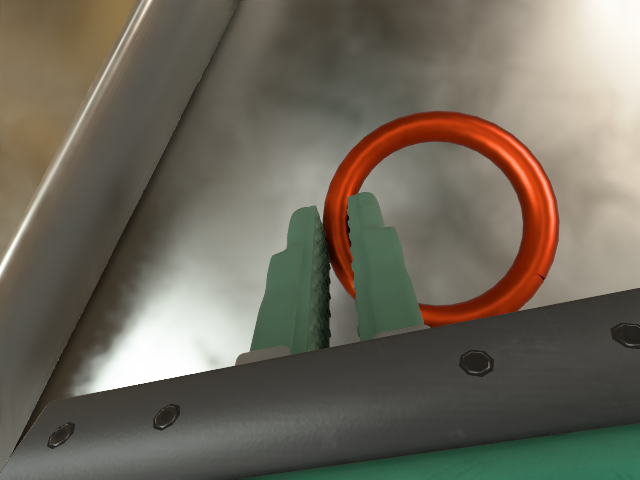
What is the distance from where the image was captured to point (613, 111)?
0.296 metres

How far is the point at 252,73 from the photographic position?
0.324 metres

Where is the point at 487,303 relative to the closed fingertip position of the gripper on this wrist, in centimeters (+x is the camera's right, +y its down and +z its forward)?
(5.3, 3.0, -1.4)

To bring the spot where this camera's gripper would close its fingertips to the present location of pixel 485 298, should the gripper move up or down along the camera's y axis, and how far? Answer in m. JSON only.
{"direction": "down", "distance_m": 0.028}

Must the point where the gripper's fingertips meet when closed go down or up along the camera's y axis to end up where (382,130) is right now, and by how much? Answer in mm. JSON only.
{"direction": "up", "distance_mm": 35}

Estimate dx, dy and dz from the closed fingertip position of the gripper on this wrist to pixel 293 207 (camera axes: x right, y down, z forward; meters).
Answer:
(-0.028, -0.019, 0.157)

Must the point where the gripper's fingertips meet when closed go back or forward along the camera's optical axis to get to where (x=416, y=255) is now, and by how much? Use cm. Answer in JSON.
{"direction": "forward", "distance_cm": 14.4}

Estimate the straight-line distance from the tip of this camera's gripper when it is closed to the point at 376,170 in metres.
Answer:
0.166

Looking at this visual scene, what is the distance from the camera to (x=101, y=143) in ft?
0.826

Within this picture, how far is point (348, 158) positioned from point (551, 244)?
0.262ft

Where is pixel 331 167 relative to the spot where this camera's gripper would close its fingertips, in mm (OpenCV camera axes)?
(2, -51, 157)

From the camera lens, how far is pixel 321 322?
0.109 metres

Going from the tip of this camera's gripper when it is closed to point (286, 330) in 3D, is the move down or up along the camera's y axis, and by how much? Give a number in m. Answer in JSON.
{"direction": "down", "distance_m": 0.029}

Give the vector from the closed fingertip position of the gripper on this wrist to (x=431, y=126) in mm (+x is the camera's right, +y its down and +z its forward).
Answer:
(36, -36, -4)

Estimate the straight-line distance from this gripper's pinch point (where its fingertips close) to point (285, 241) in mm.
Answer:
158

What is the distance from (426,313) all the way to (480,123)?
2.92 inches

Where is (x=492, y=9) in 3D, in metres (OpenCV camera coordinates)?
(0.139, -0.186, 0.313)

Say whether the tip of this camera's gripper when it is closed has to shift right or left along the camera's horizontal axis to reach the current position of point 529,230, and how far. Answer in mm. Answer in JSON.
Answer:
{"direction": "right", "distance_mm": 69}

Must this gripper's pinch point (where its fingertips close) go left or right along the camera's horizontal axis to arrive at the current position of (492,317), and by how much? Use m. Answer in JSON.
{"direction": "right", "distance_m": 0.021}

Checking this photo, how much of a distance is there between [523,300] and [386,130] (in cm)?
8.0
